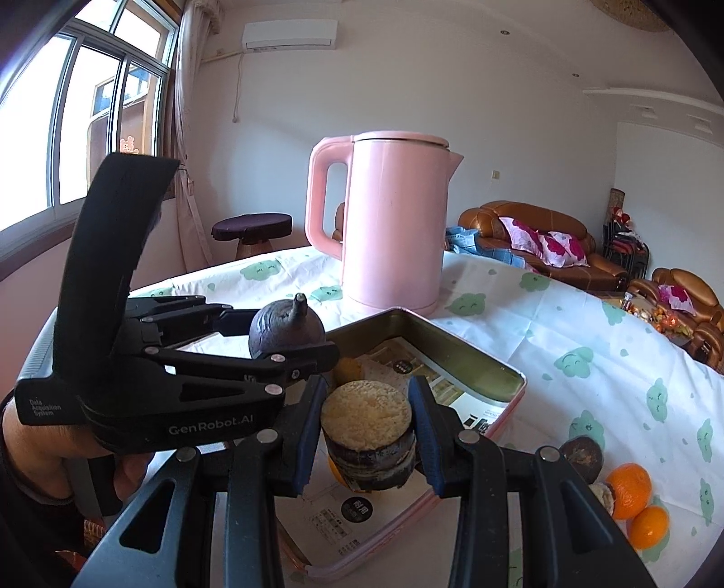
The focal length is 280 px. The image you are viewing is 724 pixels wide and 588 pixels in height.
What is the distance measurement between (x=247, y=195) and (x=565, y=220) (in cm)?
338.2

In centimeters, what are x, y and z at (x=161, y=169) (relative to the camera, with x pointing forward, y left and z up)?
(6.0, 6.4, 4.4)

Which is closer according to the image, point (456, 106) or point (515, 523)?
point (515, 523)

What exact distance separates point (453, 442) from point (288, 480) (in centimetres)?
5.0

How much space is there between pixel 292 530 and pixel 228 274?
0.367 metres

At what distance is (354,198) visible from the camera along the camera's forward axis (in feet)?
1.047

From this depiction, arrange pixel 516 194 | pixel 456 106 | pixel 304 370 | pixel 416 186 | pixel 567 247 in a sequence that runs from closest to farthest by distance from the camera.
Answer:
pixel 304 370 → pixel 416 186 → pixel 456 106 → pixel 567 247 → pixel 516 194

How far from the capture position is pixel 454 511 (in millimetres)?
136

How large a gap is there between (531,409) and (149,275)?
2.210 meters

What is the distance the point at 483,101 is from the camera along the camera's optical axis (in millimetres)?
2017

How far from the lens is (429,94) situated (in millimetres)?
1938

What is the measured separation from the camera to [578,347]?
281 millimetres

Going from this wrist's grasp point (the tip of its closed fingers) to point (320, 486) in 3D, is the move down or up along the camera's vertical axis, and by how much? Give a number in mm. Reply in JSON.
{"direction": "down", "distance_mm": 76}

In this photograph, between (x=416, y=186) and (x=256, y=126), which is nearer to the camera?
(x=416, y=186)

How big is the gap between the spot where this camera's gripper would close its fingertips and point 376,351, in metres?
0.152

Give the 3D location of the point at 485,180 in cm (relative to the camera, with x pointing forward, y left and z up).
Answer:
(242.6, -122.3, 133.8)

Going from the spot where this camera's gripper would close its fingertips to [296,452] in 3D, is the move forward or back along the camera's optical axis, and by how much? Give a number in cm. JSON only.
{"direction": "back", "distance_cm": 5.6}

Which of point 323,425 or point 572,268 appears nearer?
point 323,425

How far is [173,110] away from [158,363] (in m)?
2.417

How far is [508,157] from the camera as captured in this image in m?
2.333

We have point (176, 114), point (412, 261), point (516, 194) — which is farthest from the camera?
point (516, 194)

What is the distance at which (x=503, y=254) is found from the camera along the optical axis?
4.660ft

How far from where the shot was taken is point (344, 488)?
151 mm

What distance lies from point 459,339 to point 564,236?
120.21 inches

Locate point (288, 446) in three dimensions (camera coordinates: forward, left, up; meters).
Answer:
(0.075, 0.023, -0.041)

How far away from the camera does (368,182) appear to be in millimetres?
297

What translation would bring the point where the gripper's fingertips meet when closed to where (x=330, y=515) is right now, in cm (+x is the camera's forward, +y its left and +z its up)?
(0.4, 2.2, -8.6)
